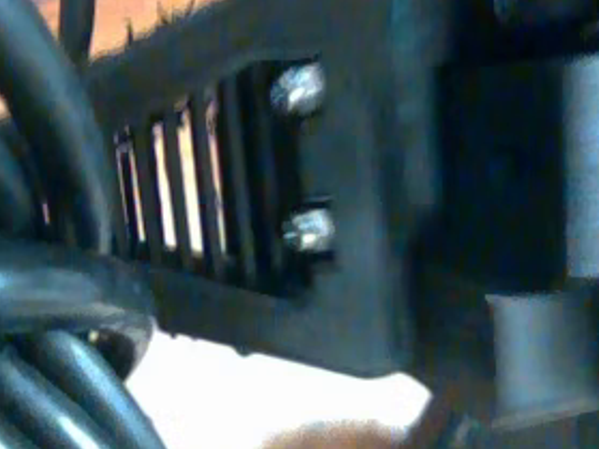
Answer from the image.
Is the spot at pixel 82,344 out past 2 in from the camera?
yes
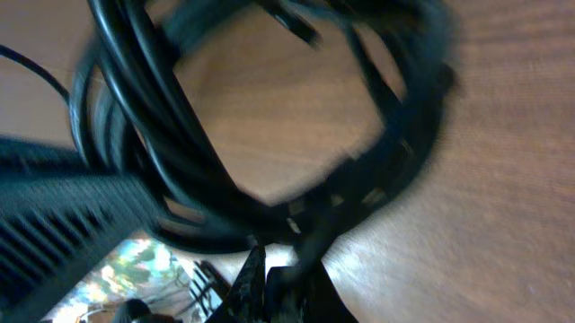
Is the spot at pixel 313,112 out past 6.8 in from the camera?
yes
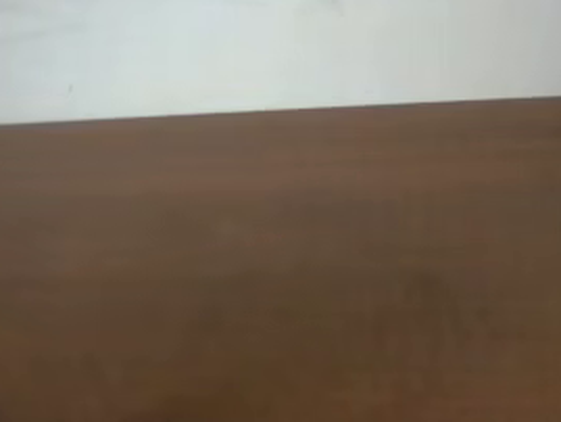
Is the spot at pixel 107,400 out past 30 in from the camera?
no
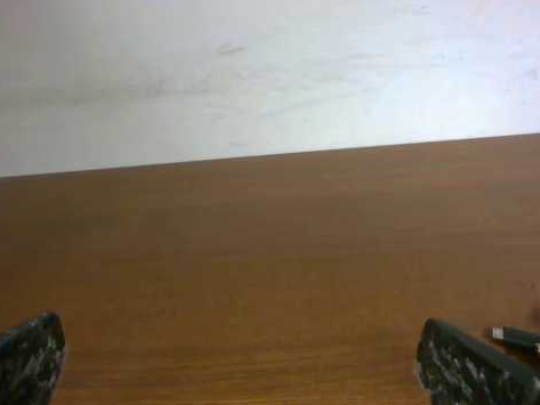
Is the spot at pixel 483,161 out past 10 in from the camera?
yes
